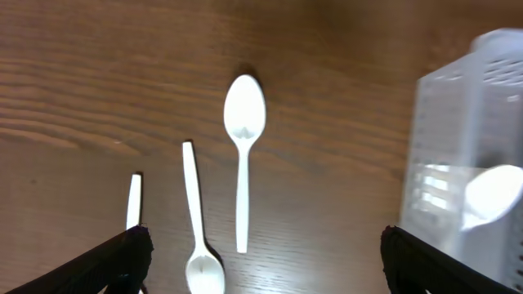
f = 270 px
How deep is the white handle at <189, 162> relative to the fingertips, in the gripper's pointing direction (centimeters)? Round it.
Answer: About 15 cm, forward only.
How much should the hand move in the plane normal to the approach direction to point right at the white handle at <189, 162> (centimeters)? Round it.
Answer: The gripper should go 7 cm left and 5 cm down.
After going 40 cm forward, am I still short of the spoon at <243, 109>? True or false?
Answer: False
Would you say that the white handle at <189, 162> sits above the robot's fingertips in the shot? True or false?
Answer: True.
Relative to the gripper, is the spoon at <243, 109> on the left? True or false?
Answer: True
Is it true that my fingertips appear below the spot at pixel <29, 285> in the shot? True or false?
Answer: False.
